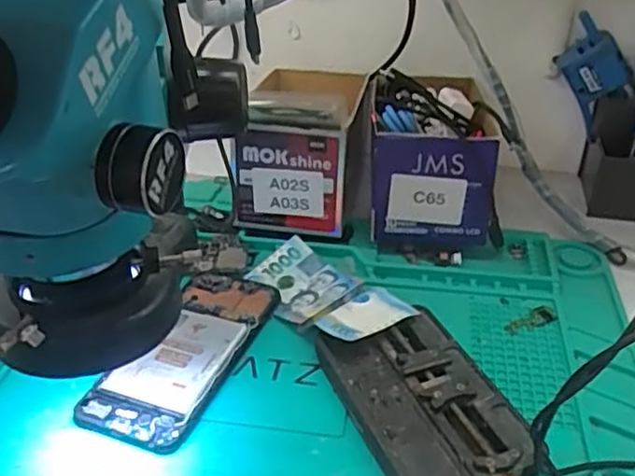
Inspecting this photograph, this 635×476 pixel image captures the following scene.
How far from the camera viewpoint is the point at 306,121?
20.81 inches

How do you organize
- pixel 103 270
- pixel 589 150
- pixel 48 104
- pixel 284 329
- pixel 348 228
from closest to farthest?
pixel 48 104 < pixel 103 270 < pixel 284 329 < pixel 348 228 < pixel 589 150

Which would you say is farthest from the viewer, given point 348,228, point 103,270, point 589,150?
point 589,150

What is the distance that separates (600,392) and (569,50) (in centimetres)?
33.3

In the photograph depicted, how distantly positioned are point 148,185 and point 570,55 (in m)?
0.505

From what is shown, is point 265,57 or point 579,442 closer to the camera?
point 579,442

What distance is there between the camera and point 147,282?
1.090ft

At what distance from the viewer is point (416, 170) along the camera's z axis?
52.9 centimetres

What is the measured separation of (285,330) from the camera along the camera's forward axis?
1.600 feet

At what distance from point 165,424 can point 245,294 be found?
0.130 m

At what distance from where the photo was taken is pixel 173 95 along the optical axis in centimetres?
38.9

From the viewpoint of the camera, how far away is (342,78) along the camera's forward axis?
701 mm

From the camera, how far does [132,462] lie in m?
0.391

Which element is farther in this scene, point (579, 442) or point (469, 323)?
point (469, 323)

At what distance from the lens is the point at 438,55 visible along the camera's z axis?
2.119 ft

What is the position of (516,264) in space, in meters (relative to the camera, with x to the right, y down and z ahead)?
(0.164, 0.022, 0.557)

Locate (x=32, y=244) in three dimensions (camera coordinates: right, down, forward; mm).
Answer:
(-115, 2, 273)

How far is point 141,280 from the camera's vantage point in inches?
13.04

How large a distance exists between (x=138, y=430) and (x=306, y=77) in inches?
16.27

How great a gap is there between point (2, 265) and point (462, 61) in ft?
1.619

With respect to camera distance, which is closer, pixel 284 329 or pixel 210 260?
pixel 284 329

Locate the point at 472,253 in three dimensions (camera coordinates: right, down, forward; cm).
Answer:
(12.9, 1.3, 56.3)

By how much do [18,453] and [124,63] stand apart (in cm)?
27.3
